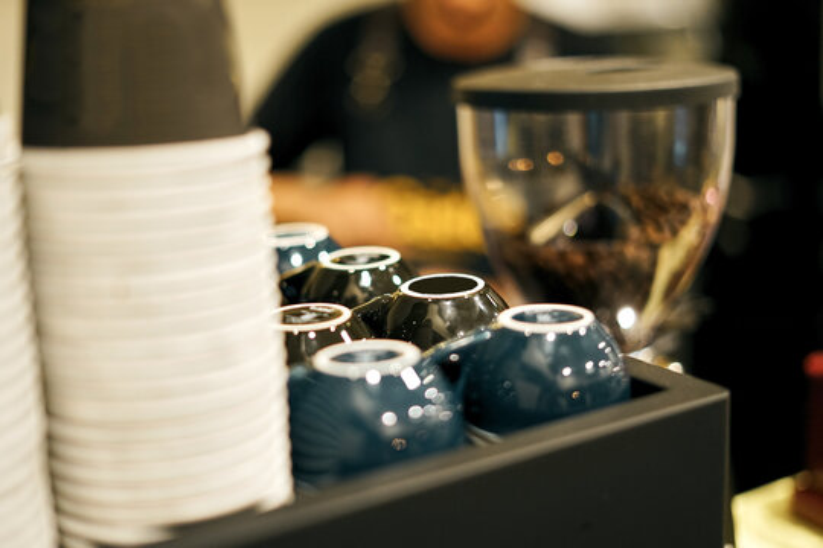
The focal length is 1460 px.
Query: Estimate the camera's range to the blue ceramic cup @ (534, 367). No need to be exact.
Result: 0.70 m
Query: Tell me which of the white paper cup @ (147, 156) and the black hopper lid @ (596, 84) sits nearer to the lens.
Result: The white paper cup
